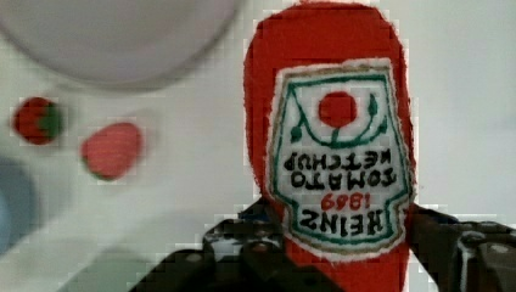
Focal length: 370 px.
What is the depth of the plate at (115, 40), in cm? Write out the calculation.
Real size ≈ 17.4 cm
Opposite edges: (12, 41), (209, 41)
Size in pixels = 209 - 12 = 197 px
Depth = focal length * real size / size in pixels = 370 * 17.4 / 197 = 32.7 cm
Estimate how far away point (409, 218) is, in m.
0.148
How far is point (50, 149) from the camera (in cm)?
32.1
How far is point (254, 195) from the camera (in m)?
0.319
